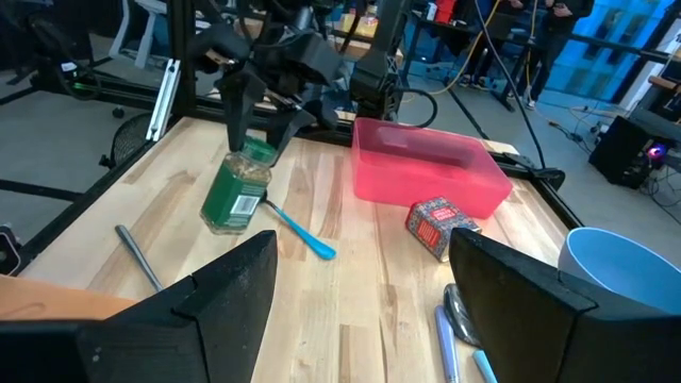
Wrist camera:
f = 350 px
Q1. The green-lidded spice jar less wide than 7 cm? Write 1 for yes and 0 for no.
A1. 1

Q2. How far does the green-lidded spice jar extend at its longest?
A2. 10.6 cm

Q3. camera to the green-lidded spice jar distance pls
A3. 34.7 cm

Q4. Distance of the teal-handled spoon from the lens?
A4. 43.9 cm

